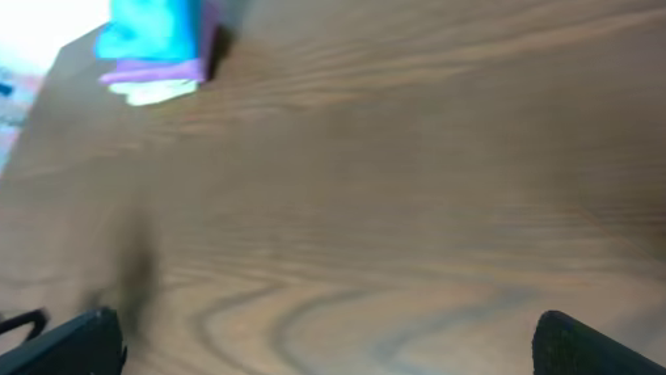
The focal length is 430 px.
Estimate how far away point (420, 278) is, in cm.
30.0
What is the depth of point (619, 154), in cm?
26.1
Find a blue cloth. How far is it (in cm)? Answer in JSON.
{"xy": [152, 29], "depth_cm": 50.5}
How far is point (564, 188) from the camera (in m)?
0.271
